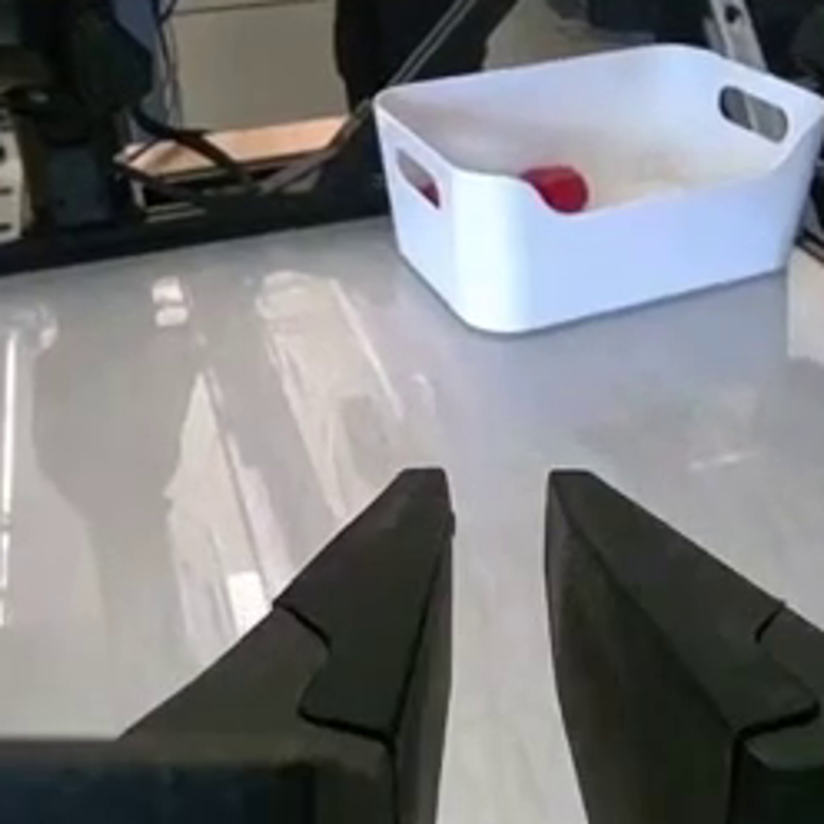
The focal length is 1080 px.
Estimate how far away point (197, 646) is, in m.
0.336
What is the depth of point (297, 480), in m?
0.407
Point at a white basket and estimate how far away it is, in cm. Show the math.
Position in the image: (686, 227)
Edges: (393, 220), (819, 151)
Apparent span = √((819 − 393)² + (220 − 151)²) = 432 px
True span ≈ 20.3 cm
Distance from the camera = focal length × true span ÷ apparent span = 1080 × 20.3 ÷ 432 = 50.8 cm
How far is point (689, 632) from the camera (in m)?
0.070
